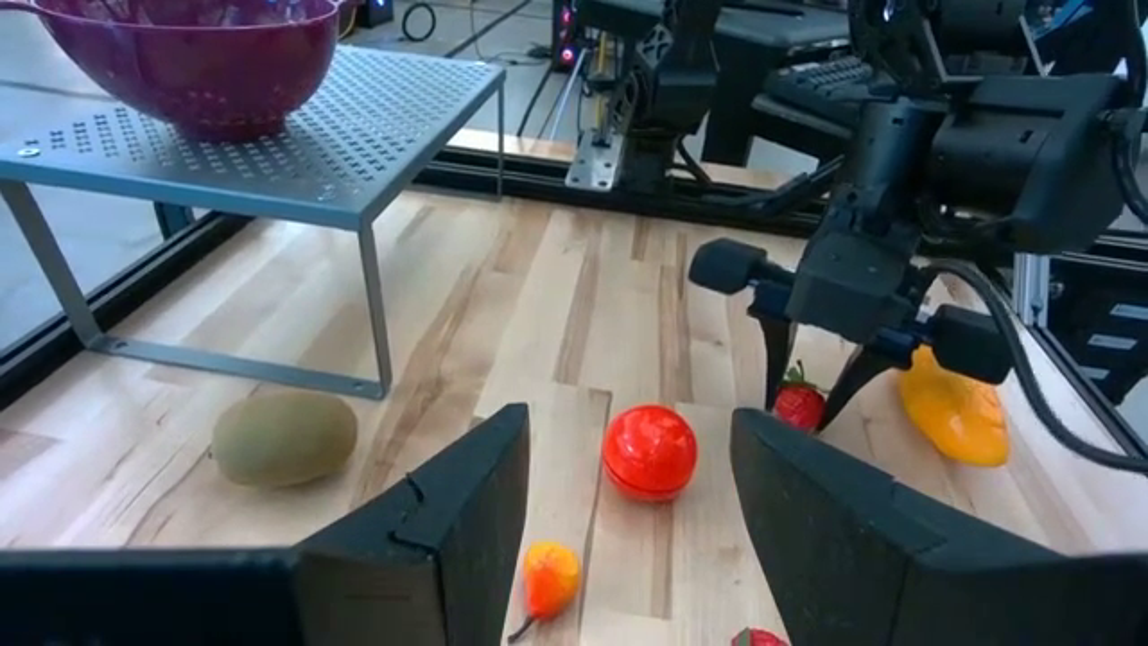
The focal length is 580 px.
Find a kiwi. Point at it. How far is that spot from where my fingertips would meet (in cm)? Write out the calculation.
Where the fingertips would meet: pixel (633, 430), depth ≈ 11.0 cm
Kiwi: pixel (284, 436), depth ≈ 29.6 cm
Forward = object depth − fingertip depth = 29.6 − 11.0 = 18.6 cm
Right of the fingertips ≈ -16.1 cm
Down from the fingertips ≈ 3.7 cm
Total distance = √(forward² + right² + down²) = √(18.6² + (-16.1)² + 3.7²) = 24.9 cm
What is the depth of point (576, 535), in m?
0.314
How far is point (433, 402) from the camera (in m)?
0.382
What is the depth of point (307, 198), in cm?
30.3
